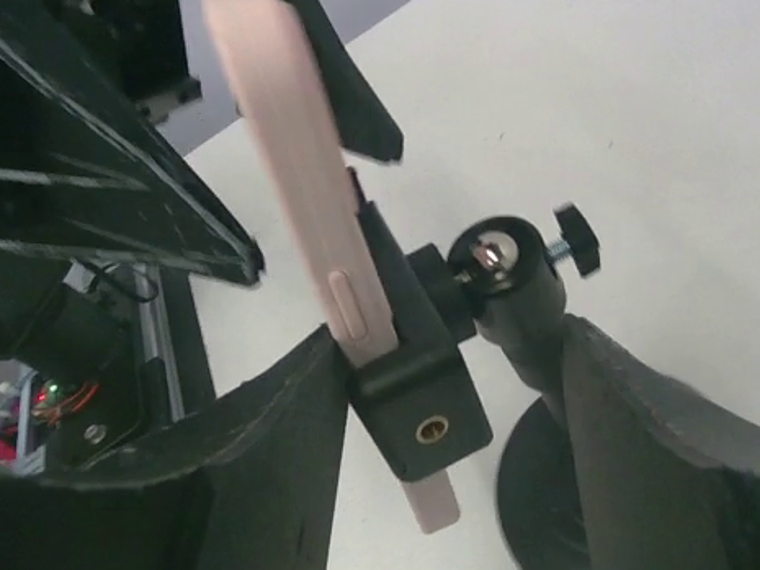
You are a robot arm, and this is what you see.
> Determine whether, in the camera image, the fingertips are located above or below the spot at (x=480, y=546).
Above.
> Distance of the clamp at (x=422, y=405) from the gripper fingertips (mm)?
Approximately 23 millimeters.
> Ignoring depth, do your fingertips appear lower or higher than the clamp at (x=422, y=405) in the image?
Higher.
